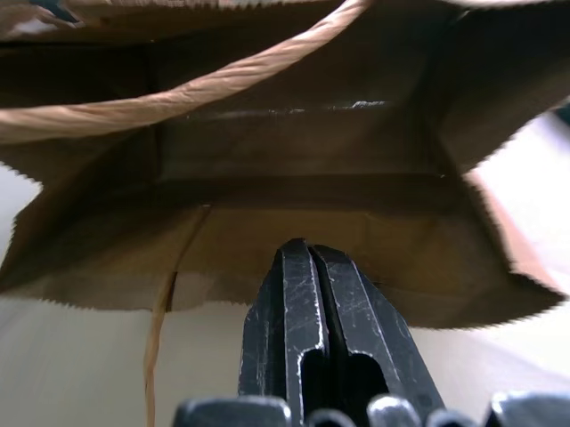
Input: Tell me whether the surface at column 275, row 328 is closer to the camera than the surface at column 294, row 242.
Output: Yep.
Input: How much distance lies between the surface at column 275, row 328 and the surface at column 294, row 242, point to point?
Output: 1.1 in.
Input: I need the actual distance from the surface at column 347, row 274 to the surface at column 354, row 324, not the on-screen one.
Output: 0.5 in.
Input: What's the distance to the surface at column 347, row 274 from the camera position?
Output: 2.9 in.
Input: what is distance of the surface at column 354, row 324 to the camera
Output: 2.4 in.
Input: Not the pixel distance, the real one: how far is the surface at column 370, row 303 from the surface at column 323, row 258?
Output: 0.6 in.
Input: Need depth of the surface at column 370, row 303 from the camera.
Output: 2.6 in.
